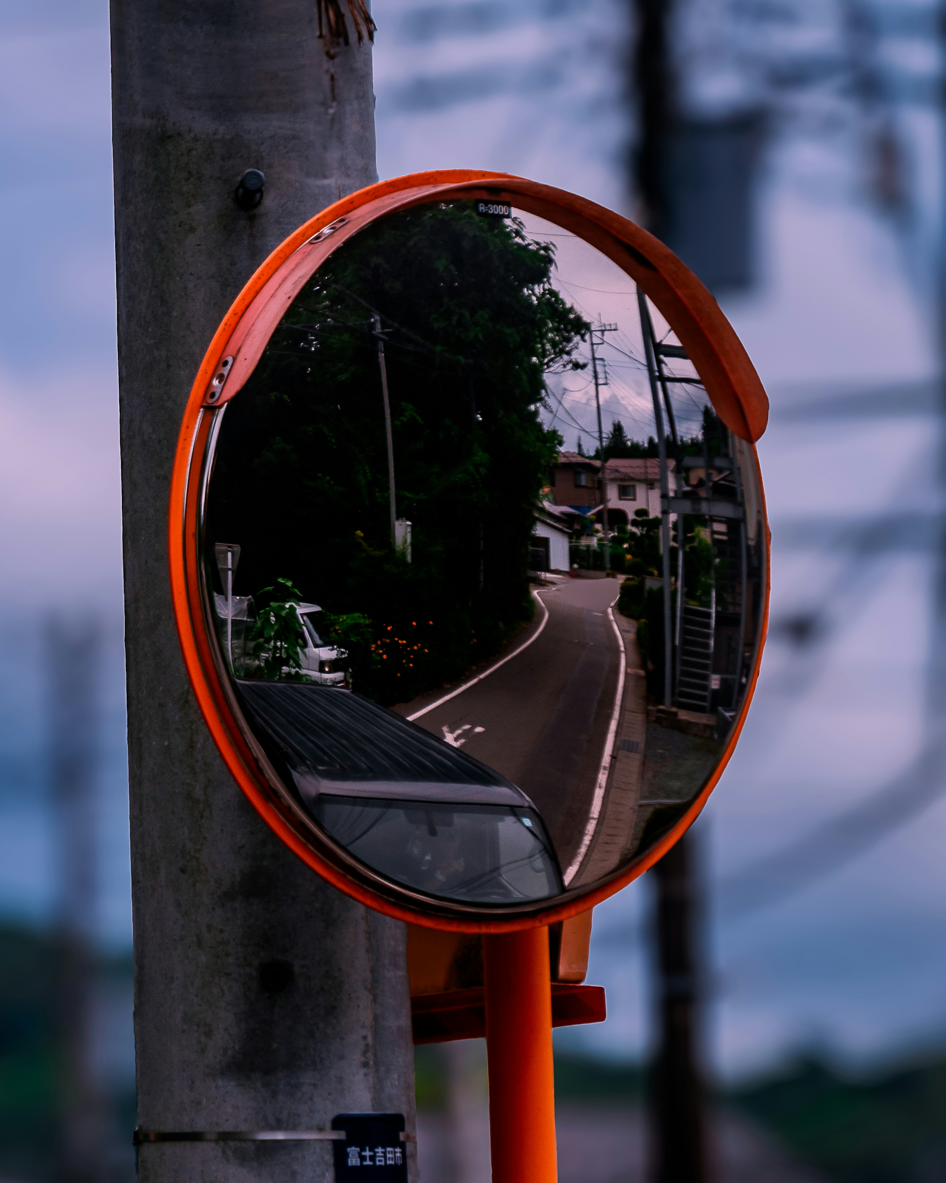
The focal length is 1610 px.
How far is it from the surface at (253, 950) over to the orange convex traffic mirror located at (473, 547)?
0.54 meters
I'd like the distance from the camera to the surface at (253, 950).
1.87 meters
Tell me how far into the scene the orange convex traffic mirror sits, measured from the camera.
1.79 meters
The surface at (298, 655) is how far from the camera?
1.75 meters
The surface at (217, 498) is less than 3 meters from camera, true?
Yes
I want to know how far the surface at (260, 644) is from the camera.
1.74 meters
